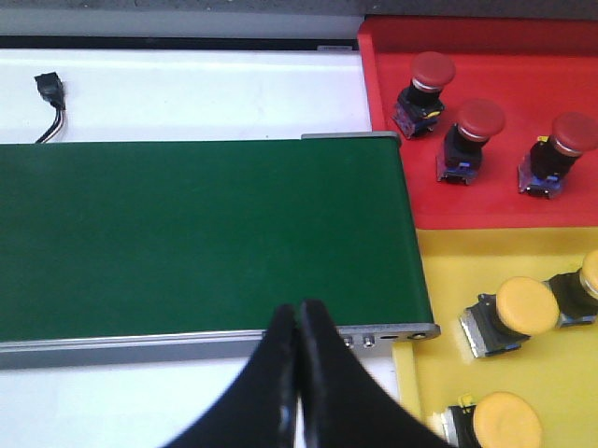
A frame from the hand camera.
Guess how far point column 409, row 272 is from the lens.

310 mm.

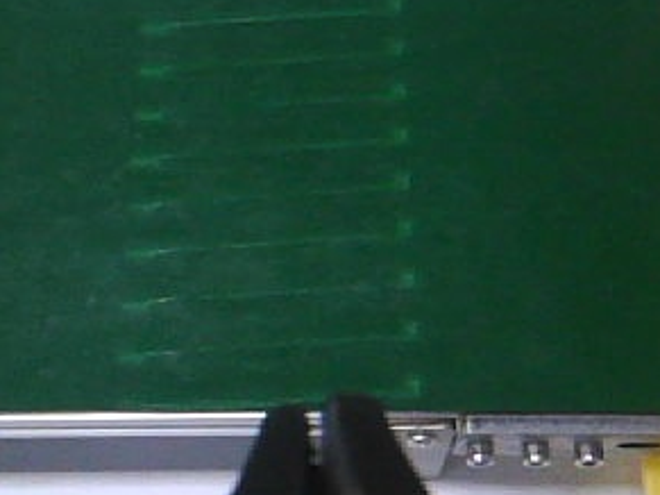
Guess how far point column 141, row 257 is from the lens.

313 mm.

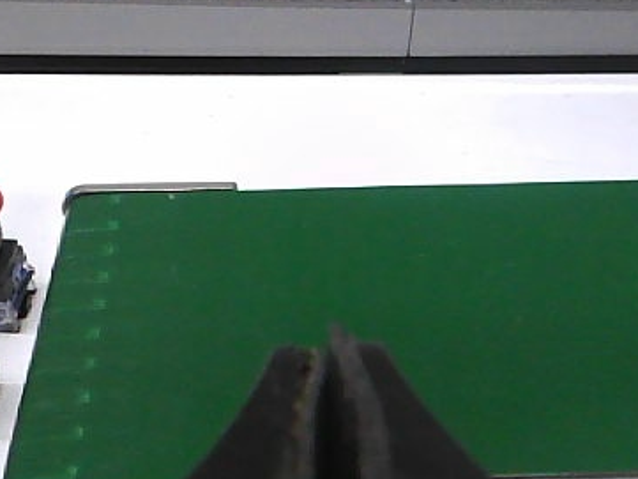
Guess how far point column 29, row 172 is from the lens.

512 mm.

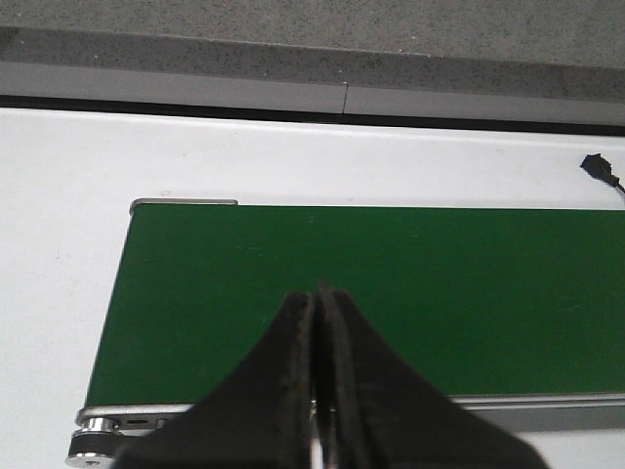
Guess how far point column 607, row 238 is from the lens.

378 mm.

